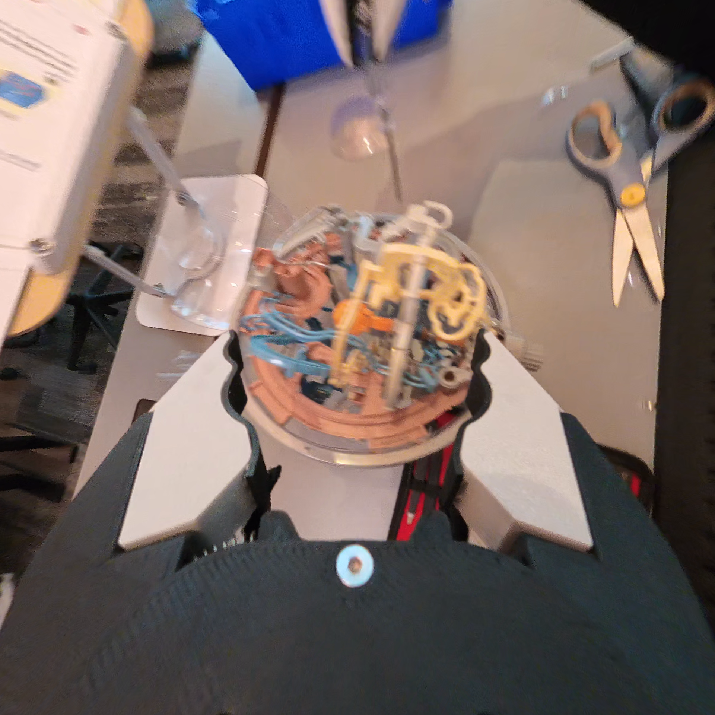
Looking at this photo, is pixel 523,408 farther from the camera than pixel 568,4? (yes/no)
No.
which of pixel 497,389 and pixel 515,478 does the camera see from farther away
Pixel 497,389.
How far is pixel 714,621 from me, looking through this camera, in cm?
20.1 cm.
